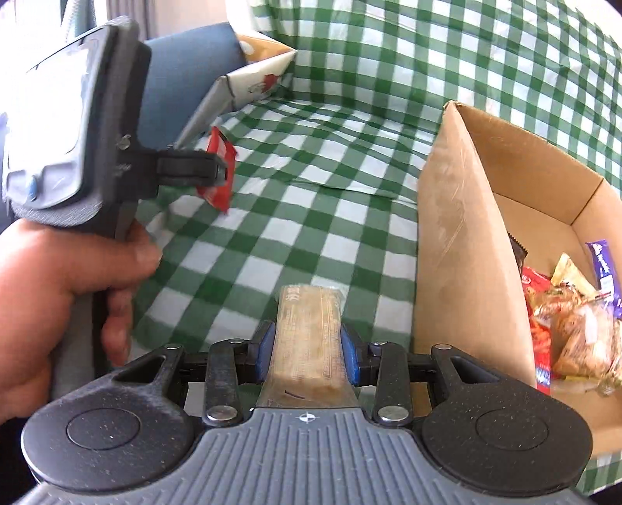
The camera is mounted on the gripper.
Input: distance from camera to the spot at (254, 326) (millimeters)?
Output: Roughly 223mm.
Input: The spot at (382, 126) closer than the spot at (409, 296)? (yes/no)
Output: No.
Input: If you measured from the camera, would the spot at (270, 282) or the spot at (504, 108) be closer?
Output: The spot at (270, 282).
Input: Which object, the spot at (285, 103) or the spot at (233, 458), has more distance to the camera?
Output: The spot at (285, 103).
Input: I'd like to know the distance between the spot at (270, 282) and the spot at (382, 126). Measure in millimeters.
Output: Roughly 384mm.
